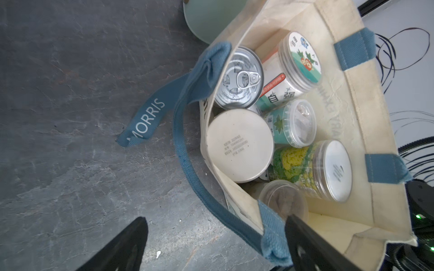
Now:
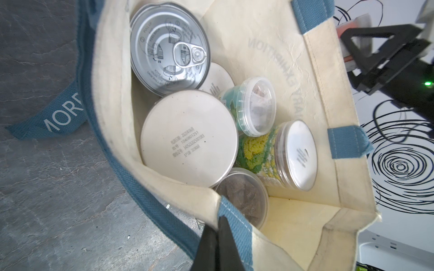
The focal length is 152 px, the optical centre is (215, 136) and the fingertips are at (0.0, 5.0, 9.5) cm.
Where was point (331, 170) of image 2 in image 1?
[367, 192]
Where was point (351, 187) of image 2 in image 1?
[386, 210]
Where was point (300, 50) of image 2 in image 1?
[340, 83]
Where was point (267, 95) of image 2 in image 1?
[308, 115]
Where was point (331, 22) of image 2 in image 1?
[372, 63]
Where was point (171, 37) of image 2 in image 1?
[235, 69]
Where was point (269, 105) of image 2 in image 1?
[310, 124]
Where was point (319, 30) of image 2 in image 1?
[360, 68]
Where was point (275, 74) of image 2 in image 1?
[315, 101]
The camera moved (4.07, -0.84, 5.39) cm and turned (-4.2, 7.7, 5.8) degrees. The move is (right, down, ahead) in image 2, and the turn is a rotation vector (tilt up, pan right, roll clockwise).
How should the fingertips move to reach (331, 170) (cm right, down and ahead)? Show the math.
In image 1: (367, 192)
Lens distortion: small, but non-square pixels can throw off triangulation
Depth ≈ 20.3 cm
Right of the camera ≈ 15.6 cm
Down from the camera ≈ 4.3 cm
From the fingertips = (right, down, depth) − fingertips = (15.6, 4.3, 20.3) − (0.0, 5.0, 9.5) = (15.6, -0.7, 10.8) cm
If I closed now, would that point be between the fingertips? no
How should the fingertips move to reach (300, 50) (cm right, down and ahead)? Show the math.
In image 1: (340, 83)
Lens distortion: small, but non-square pixels can throw off triangulation
Depth ≈ 19.1 cm
Right of the camera ≈ 10.7 cm
Down from the camera ≈ -10.2 cm
From the fingertips = (right, down, depth) − fingertips = (10.7, -10.2, 19.1) − (0.0, 5.0, 9.5) = (10.7, -15.2, 9.6) cm
If I closed now, would that point be between the fingertips? no
